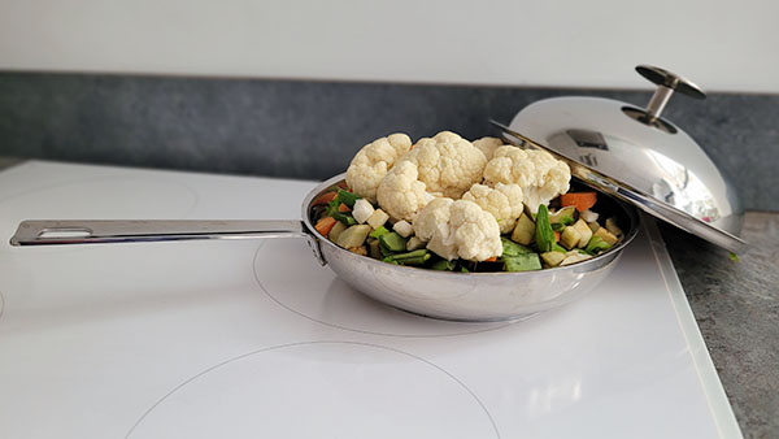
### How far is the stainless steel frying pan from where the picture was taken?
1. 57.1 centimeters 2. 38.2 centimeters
1

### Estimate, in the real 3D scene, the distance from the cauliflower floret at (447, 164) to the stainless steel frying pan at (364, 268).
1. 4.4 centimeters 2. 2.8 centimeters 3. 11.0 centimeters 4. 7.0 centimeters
3

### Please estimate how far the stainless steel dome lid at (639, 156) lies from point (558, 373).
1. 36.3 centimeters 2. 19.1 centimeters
2

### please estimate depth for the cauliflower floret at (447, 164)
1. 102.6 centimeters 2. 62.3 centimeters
2

